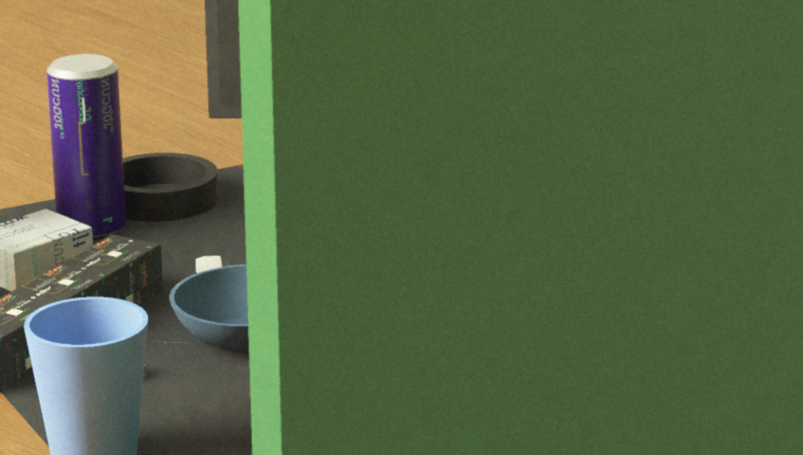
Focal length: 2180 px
[request] How far away from the viewer does the spot at pixel (203, 168) sit, in m?
[reply] 1.75 m
[request] Who's closer to the camera, the can at pixel (87, 142) or the cup at pixel (90, 374)?
[reply] the cup
[request] How much distance separates the camera from the box at pixel (38, 245), in m?
[reply] 1.56 m
[request] Any idea how far the box at pixel (38, 245) is from the can at pixel (87, 142), in m?
[reply] 0.10 m
